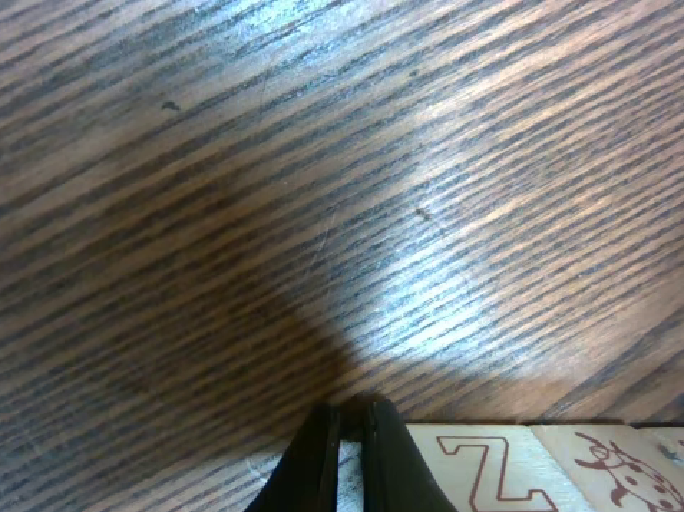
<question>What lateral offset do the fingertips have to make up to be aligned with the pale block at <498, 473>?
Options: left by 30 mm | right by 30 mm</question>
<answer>right by 30 mm</answer>
